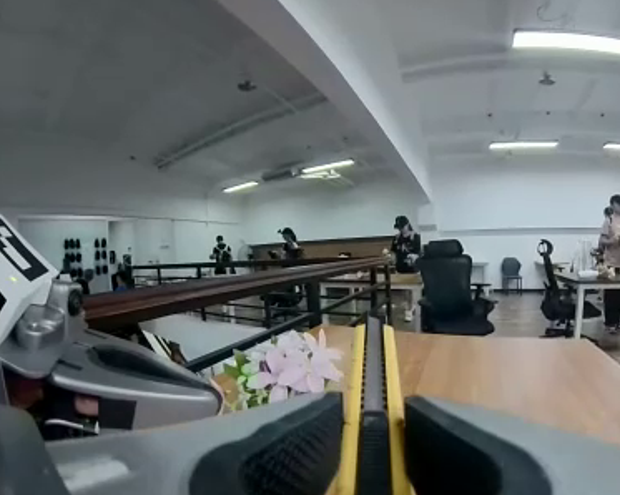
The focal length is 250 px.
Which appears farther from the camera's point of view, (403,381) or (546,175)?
(546,175)

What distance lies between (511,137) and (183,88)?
5525 mm

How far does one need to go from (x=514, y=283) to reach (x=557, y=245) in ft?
4.345

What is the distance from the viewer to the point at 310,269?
119.6 centimetres

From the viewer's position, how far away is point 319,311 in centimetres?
123.2

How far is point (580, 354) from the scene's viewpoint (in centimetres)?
39.9

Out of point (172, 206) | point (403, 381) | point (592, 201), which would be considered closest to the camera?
point (403, 381)

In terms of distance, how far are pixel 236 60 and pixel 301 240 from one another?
4.619 m

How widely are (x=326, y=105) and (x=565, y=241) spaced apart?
5.584 metres

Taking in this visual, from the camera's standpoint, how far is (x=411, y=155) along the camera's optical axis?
3180 millimetres

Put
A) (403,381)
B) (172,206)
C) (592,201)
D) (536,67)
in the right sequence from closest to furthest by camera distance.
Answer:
(403,381) → (536,67) → (592,201) → (172,206)

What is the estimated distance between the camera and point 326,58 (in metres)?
1.281

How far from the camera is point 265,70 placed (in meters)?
3.032

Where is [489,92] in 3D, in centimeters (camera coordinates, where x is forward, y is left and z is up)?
(293.8, -260.1, 251.7)

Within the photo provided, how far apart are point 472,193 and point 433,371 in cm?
565.0

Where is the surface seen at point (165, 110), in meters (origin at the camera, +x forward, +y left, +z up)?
(3.877, 2.472, 2.262)

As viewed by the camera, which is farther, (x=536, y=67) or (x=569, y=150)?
(x=569, y=150)

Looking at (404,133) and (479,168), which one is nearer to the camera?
(404,133)

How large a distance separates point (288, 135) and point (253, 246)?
11.896ft

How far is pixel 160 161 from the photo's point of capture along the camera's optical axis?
5851mm

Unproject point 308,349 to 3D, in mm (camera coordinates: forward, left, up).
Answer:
(317, 6, -134)

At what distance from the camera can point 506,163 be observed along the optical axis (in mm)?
4370

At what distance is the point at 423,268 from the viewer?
2.110 m
